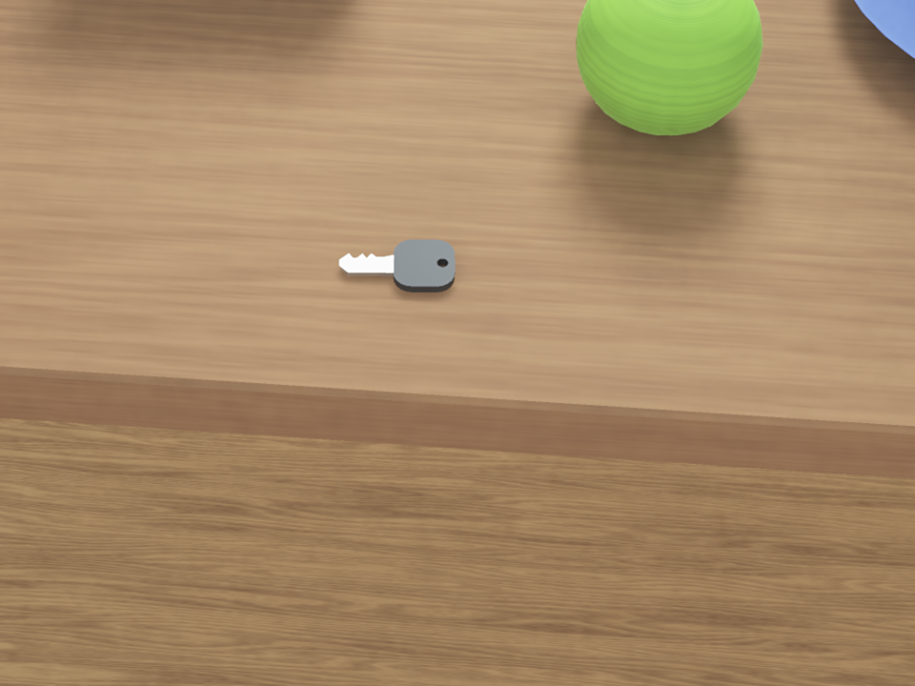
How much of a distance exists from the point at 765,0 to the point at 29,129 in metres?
0.301

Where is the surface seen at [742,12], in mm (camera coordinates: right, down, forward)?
(101, -117, 509)

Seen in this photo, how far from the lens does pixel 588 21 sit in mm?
519

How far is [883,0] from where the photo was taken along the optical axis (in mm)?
578

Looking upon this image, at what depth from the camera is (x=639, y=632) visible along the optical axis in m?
1.298

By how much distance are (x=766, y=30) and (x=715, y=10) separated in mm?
92

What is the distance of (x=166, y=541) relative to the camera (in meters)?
1.344

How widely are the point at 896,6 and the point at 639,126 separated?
0.135m

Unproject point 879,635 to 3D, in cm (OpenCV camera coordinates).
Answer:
(38.1, 26.4, 130.2)

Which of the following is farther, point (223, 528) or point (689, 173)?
point (223, 528)

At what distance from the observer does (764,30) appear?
0.587 m

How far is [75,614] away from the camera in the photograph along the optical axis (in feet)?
4.254

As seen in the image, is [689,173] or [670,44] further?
[689,173]

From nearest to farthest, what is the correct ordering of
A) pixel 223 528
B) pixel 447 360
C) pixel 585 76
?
pixel 447 360 → pixel 585 76 → pixel 223 528

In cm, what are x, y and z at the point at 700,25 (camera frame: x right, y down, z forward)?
(8.4, -11.0, 50.0)

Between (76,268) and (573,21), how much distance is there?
0.738ft

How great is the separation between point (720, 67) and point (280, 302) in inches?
6.85

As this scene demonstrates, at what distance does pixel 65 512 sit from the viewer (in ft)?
4.463

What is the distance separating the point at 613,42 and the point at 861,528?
0.963m

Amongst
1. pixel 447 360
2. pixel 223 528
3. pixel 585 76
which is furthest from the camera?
pixel 223 528

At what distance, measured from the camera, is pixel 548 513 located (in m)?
1.372

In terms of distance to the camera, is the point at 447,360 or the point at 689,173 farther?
the point at 689,173

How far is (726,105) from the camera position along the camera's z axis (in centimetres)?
51.9
